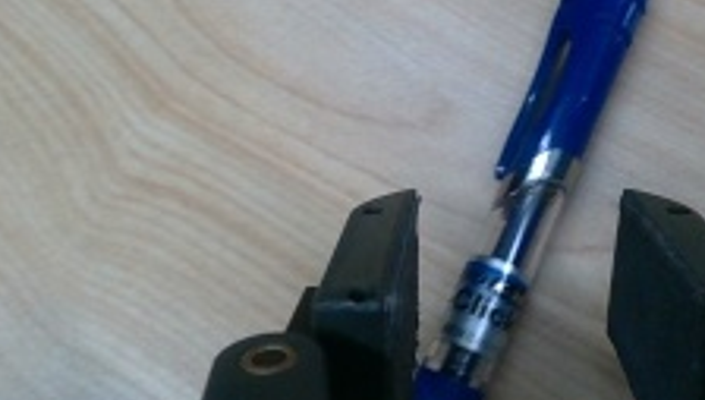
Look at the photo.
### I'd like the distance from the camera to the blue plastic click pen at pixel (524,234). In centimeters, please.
11.4 centimeters

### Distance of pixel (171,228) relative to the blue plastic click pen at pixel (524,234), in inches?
2.7 inches

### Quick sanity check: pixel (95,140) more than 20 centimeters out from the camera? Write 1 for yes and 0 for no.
0

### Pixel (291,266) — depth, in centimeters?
13.2 centimeters

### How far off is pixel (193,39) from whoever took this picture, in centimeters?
15.6 centimeters

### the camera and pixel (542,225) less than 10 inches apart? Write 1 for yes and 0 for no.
1

